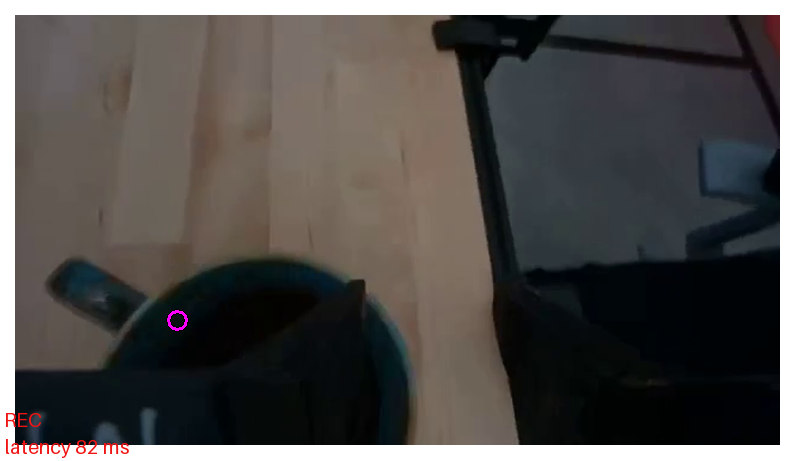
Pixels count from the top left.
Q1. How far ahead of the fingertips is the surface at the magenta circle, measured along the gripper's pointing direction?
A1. 0.020 metres

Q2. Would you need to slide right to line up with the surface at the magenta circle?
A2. no

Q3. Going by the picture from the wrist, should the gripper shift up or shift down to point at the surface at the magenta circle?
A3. down

